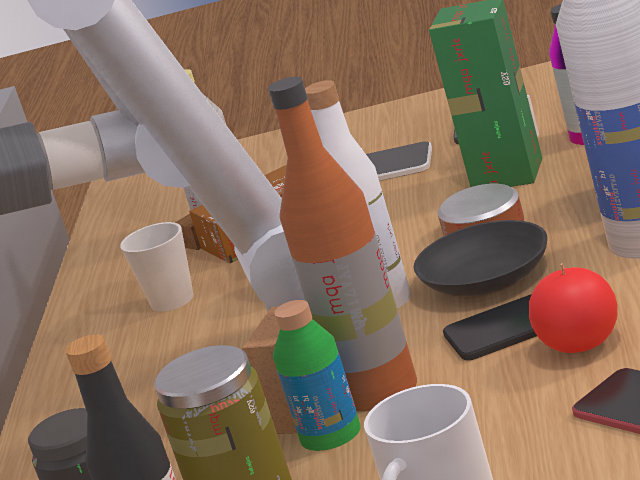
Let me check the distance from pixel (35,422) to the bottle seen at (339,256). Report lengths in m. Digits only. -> 0.40
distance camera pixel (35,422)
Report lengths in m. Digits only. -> 1.86
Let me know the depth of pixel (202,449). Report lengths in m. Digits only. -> 1.55
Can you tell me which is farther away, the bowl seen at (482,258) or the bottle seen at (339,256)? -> bowl
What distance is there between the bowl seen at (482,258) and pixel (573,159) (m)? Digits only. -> 0.24
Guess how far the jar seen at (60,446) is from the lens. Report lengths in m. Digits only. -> 1.54
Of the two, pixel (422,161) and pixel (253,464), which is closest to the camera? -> pixel (253,464)
